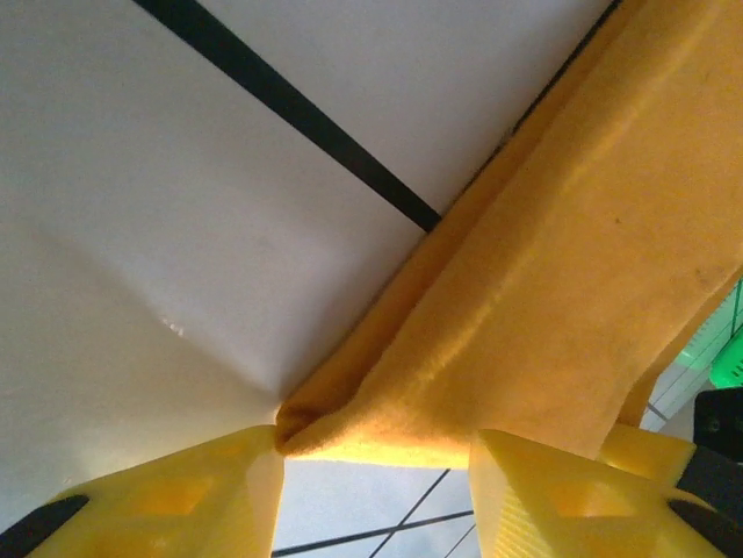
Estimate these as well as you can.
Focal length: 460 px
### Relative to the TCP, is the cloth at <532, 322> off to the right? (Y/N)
Y

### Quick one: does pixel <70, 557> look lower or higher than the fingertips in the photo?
lower

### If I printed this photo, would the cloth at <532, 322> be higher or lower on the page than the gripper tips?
higher

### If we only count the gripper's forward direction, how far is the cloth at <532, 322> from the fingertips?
0.024m

